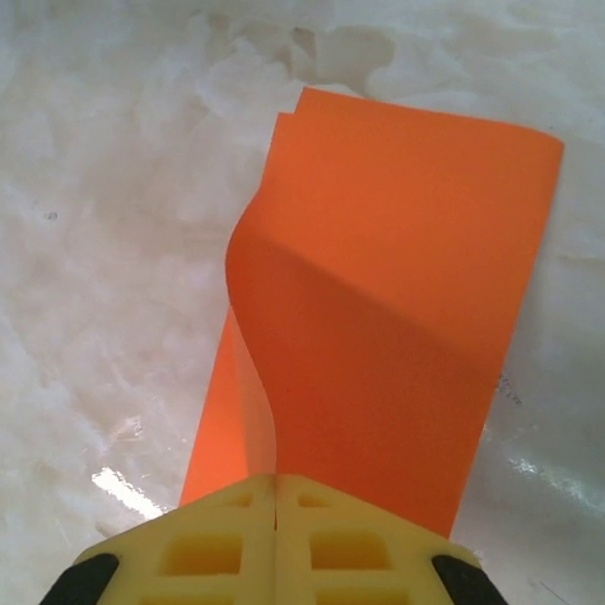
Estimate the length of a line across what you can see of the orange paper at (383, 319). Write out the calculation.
Physical size ≈ 9.4 cm
Edges: (229, 291), (508, 343)
Size in pixels = √((508 − 229)² + (343 − 291)²) = 284 px
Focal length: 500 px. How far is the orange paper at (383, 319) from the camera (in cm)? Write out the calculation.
Depth = focal length × physical size / size in pixels = 500 × 9.4 / 284 = 16.5 cm
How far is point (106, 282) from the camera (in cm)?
19.0
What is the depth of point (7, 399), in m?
0.193
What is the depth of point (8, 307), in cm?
19.8
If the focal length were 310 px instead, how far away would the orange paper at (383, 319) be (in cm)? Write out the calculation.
Depth = focal length × physical size / size in pixels = 310 × 9.4 / 284 = 10.3 cm
